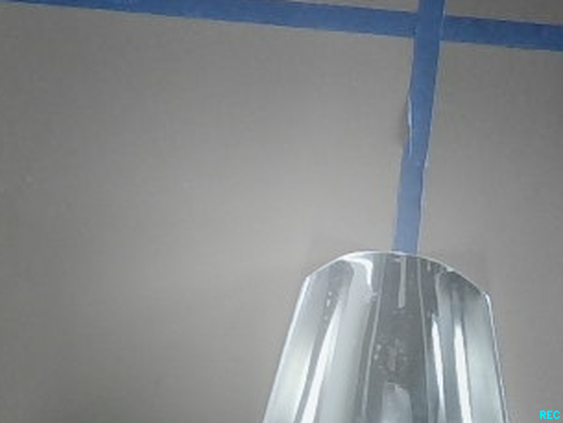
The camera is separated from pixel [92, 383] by 0.345 meters.
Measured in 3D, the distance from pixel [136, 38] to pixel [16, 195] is 0.079 meters.
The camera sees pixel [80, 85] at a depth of 0.351 meters.
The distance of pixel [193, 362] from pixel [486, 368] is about 0.116 meters.
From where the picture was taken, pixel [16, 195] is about 0.352 meters away.
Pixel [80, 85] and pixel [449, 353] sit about 0.179 meters from each other.
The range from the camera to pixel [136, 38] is 0.349 meters.
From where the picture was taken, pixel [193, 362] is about 0.341 meters away.
